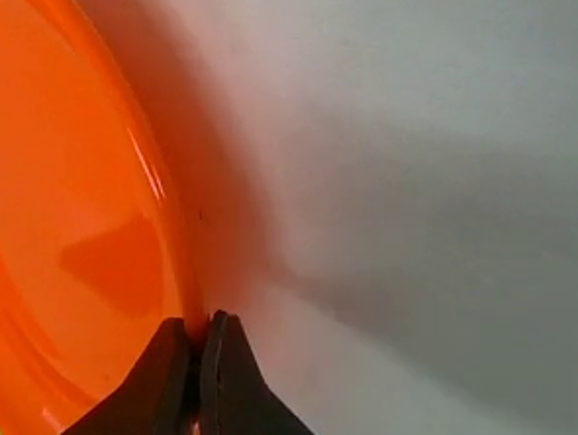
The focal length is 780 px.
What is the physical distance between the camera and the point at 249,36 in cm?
14.2

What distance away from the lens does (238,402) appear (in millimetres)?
97

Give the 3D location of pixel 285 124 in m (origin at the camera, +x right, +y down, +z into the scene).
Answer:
(-0.001, -0.017, 0.144)

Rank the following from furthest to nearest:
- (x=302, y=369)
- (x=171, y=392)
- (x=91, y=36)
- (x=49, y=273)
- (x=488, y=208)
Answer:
(x=49, y=273) → (x=302, y=369) → (x=91, y=36) → (x=488, y=208) → (x=171, y=392)

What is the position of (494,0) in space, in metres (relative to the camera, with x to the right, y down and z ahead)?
(0.028, -0.030, 0.109)

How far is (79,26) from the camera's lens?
14.6cm

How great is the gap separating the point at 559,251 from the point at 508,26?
0.03 metres

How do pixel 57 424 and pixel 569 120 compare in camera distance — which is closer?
pixel 569 120

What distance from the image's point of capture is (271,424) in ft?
0.30

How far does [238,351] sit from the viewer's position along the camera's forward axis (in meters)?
0.12

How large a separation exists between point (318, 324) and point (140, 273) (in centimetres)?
4.7

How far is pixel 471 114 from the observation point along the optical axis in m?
0.12

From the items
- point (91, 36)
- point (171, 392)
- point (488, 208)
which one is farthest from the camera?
point (91, 36)

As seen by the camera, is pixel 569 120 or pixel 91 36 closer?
pixel 569 120

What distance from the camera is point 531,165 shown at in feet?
0.38

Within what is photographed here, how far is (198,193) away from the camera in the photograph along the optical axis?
0.551 ft

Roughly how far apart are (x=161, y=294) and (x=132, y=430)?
0.09 m

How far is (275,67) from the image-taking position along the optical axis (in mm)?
140

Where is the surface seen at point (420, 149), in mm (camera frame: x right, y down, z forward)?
(21, -11, 126)

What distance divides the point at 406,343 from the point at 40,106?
10.4 centimetres

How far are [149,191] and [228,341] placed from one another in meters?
0.04

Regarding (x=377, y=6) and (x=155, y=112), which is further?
(x=155, y=112)

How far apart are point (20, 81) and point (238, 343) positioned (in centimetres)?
10.0
